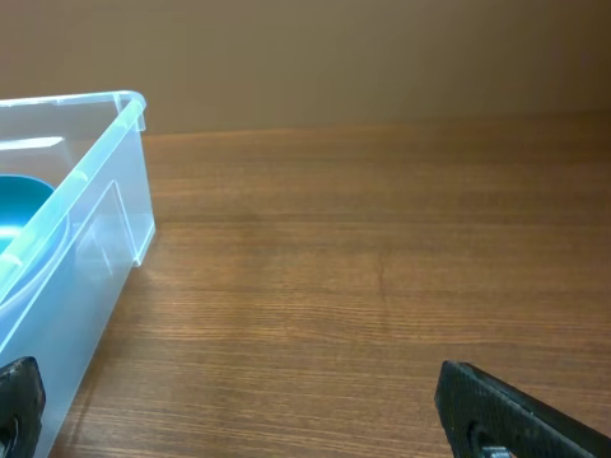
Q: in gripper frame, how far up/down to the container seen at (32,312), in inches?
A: Down: 2.4 inches
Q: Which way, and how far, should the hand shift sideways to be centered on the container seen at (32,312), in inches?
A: Left: 4.6 inches
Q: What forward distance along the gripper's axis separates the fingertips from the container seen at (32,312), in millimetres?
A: 107 millimetres
